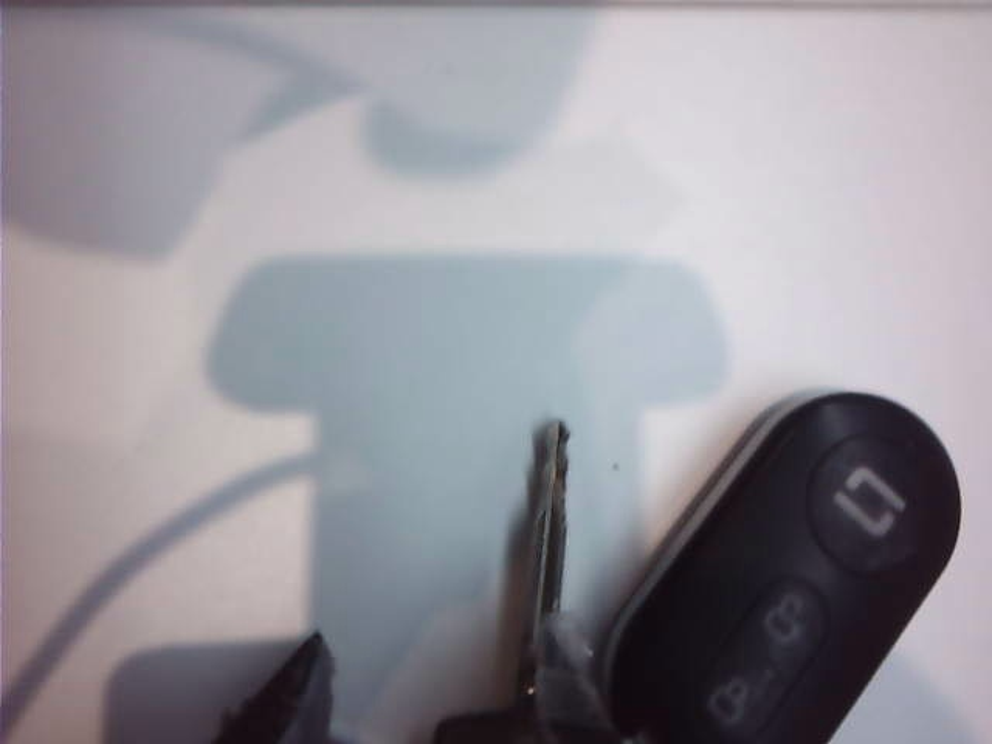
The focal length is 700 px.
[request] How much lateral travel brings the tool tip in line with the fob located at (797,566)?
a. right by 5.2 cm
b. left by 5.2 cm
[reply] a
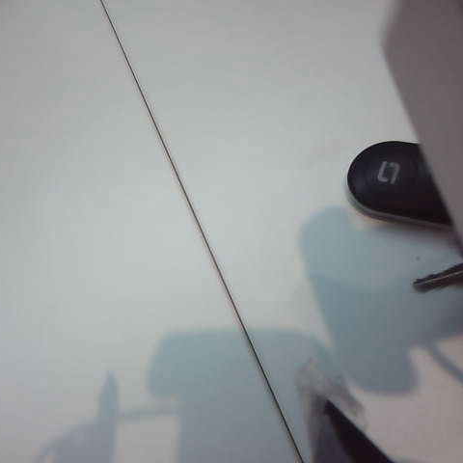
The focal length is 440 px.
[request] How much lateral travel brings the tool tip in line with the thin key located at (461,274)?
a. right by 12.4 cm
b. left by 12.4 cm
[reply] a
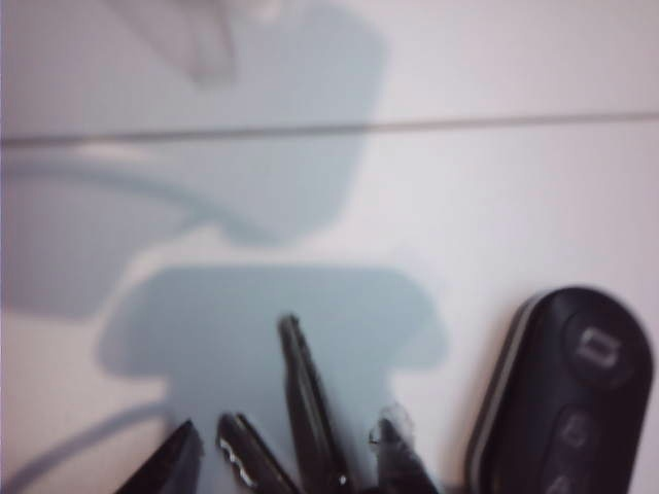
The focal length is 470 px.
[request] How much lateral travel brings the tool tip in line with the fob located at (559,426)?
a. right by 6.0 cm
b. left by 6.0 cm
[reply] a
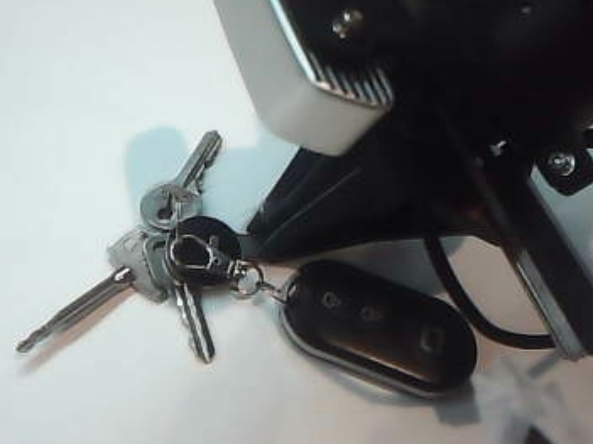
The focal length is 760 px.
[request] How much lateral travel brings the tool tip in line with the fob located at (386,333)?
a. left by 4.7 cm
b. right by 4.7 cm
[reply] b
